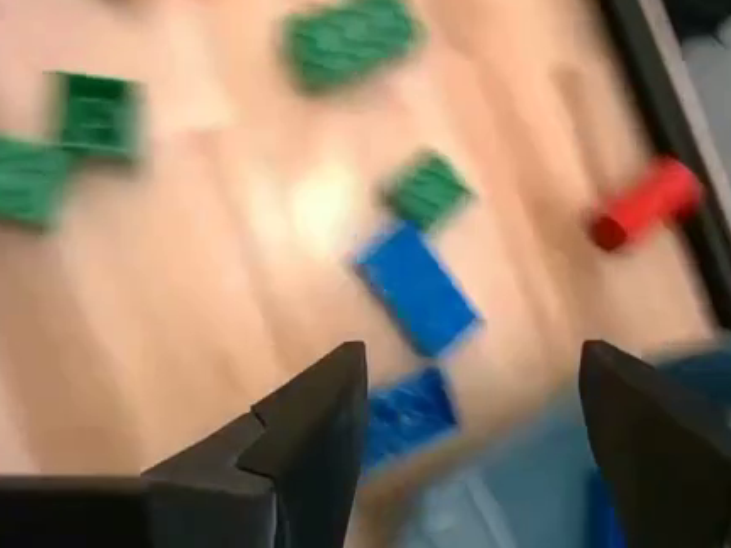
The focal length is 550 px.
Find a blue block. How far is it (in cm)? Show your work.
Pixel: (413, 286)
Edge pixels: (380, 239), (452, 342)
Apparent size = √((452 − 380)² + (342 − 239)²) = 126 px
True size ≈ 6.1 cm
Distance from the camera = focal length × true size / apparent size = 550 × 6.1 / 126 = 26.6 cm
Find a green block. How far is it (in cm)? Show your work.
Pixel: (14, 183)
Edge pixels: (7, 219), (24, 141)
Apparent size = √((24 − 7)² + (219 − 141)²) = 80 px
True size ≈ 3.3 cm
Distance from the camera = focal length × true size / apparent size = 550 × 3.3 / 80 = 22.7 cm
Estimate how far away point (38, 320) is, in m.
0.233
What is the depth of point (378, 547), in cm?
26.6
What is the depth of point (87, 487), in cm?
3.6
